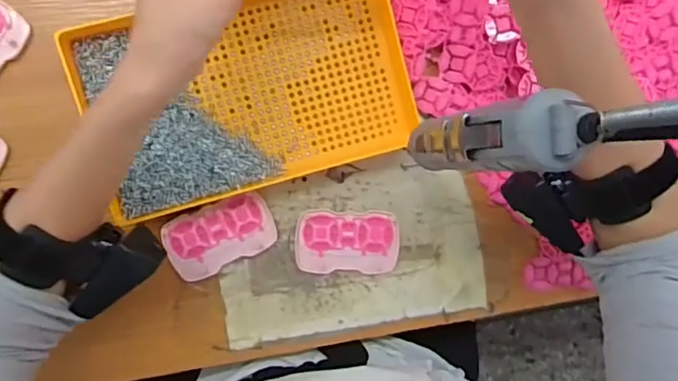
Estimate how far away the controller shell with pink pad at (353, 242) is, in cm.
46.2
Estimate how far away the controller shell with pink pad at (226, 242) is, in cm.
44.9
